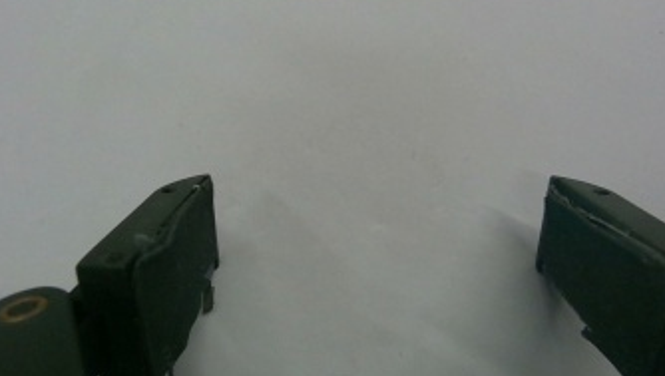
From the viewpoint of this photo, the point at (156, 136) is 5 inches away.
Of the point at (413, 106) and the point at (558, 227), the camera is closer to the point at (558, 227).
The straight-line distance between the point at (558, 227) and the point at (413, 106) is 2 inches.
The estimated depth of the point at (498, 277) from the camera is 4 inches.
